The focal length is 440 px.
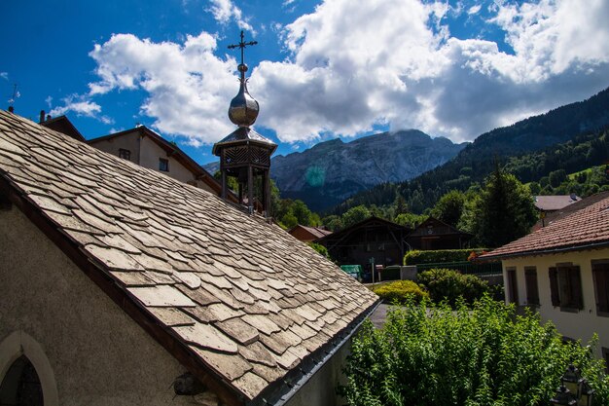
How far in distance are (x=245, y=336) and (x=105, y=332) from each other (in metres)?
1.01

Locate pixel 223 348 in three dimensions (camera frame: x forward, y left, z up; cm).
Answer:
(299, 55, -99)

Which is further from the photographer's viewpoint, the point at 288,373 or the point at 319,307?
the point at 319,307

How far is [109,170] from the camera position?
6371mm

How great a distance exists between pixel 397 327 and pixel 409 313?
532 millimetres

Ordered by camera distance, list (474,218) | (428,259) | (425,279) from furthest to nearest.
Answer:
(474,218) → (428,259) → (425,279)

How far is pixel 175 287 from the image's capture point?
350cm

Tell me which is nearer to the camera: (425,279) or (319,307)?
(319,307)

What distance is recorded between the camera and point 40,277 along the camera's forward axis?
339 centimetres

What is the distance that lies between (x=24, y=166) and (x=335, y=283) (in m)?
6.43

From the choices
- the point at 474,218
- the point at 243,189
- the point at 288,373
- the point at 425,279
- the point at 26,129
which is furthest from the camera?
the point at 474,218

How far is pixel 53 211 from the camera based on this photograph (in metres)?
3.40

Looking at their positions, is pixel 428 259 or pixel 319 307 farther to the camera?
pixel 428 259

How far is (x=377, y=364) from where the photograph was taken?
6301mm

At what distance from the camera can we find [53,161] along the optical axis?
493cm

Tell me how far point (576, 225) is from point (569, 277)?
244 cm

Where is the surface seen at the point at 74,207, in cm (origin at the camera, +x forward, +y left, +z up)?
(383, 201, -4)

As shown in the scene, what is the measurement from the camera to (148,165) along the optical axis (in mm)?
27375

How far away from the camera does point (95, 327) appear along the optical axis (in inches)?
124

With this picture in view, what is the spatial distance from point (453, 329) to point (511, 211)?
165ft

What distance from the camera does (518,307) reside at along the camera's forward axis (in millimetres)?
18453

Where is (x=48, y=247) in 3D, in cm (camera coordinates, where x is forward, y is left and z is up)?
(337, 197, -34)

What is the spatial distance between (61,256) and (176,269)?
95cm
